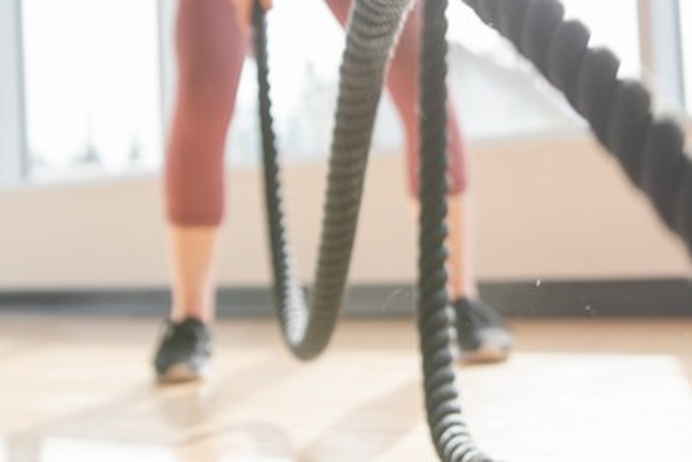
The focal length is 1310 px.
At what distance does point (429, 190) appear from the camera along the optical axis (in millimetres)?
1339

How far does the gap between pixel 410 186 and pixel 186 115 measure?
1.30ft

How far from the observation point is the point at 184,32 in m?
2.16

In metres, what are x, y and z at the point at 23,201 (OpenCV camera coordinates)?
(-1.10, -0.10, 4.48)

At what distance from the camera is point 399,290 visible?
339cm

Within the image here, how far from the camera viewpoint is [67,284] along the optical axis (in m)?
4.33

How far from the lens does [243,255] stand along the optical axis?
383 centimetres

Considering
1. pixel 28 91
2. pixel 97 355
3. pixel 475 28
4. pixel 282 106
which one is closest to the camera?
pixel 97 355

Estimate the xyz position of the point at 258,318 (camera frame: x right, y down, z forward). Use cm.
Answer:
(-24, 24, 363)

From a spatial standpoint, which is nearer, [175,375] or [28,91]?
[175,375]

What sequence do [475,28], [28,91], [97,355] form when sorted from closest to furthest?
[97,355] < [475,28] < [28,91]

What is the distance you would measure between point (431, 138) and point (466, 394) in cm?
62

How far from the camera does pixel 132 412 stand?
6.30 ft

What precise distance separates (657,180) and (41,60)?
14.5 ft

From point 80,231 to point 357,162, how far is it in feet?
10.2

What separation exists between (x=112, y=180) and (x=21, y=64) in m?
0.87

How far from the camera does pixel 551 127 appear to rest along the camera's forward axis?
3.39 m

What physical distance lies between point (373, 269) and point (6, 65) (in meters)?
1.95

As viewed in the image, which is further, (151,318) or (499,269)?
(151,318)

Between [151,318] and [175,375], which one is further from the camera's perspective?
[151,318]

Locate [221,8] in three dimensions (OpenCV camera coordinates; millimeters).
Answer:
(-206, -369, 2149)

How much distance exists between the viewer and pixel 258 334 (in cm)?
310

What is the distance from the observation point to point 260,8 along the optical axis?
6.55ft
